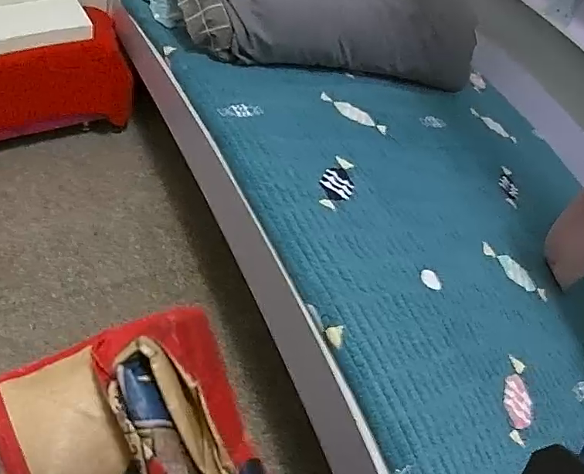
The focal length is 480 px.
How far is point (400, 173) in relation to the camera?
998mm

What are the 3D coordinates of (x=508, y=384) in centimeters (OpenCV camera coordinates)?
(37.6, 21.9, 71.9)

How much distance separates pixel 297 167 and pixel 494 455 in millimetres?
601

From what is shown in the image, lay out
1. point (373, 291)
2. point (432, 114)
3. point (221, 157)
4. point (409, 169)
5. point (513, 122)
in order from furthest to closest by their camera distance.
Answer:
point (513, 122) → point (432, 114) → point (409, 169) → point (221, 157) → point (373, 291)

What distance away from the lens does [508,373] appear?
734 mm

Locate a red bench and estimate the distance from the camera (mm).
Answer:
[0,89], 1101 mm

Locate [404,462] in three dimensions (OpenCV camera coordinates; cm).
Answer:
(16.2, 28.8, 57.3)

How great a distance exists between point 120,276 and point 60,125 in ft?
1.856

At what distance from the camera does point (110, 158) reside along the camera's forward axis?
1.379 meters

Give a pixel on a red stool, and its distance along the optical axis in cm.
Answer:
(185, 332), 13.6 cm

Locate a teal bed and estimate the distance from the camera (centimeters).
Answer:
(417, 228), 89.2 centimeters

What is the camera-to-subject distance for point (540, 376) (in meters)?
0.759

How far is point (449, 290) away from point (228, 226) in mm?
426

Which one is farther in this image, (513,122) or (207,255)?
(513,122)

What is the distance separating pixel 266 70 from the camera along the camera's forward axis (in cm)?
112.0

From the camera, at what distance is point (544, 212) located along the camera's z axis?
114.6cm

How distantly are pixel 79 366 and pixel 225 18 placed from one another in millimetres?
1039

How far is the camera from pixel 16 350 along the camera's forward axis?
903 millimetres

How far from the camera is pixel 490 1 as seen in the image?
1.532m
